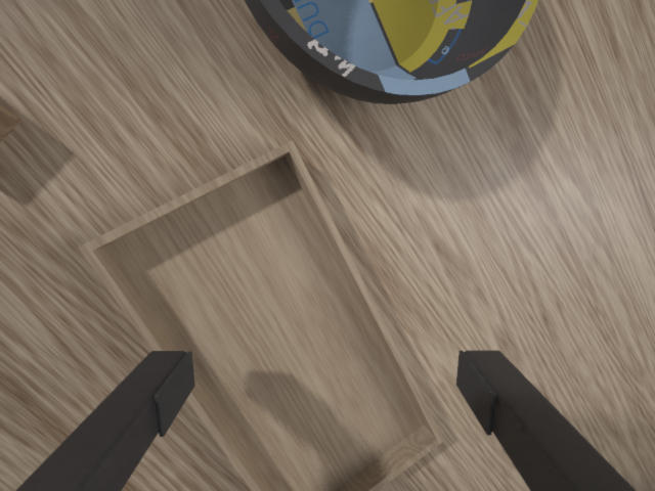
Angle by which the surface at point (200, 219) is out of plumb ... 90 deg
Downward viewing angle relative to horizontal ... 73 deg
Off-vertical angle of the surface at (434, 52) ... 42 deg
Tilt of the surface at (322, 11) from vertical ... 90 deg
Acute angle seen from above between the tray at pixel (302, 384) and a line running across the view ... 62 deg
